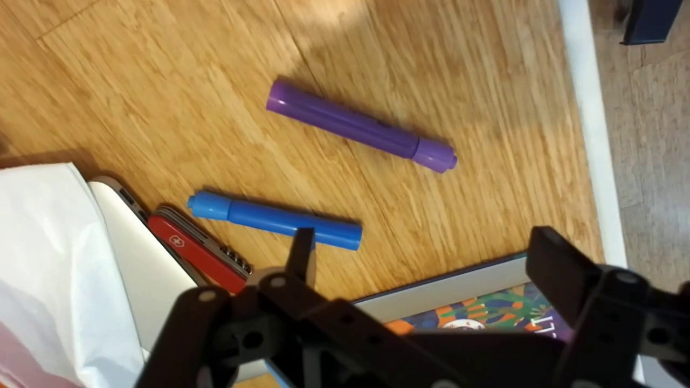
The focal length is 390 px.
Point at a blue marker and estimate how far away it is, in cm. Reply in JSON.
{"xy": [275, 220], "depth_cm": 27.7}
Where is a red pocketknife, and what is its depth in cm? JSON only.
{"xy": [197, 253], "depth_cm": 28.3}
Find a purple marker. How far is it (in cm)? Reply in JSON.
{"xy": [361, 126], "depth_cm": 24.2}
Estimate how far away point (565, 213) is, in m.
0.283
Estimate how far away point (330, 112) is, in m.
0.240
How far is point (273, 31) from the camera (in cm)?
23.1
